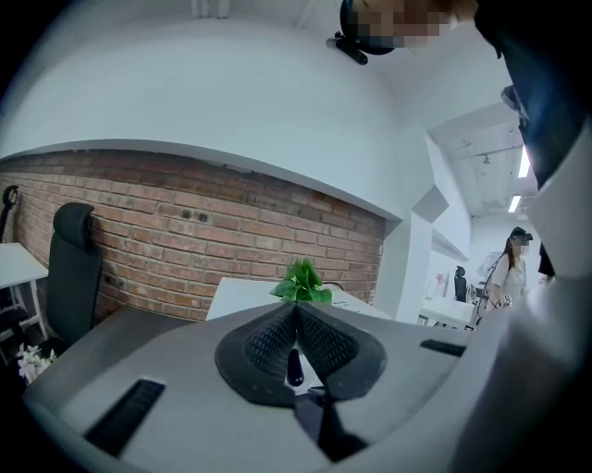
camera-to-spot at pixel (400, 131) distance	772 millimetres
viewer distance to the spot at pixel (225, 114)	388 millimetres
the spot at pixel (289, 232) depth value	622 millimetres
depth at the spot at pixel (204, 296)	482 millimetres
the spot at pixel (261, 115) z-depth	438 millimetres
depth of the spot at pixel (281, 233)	608 millimetres
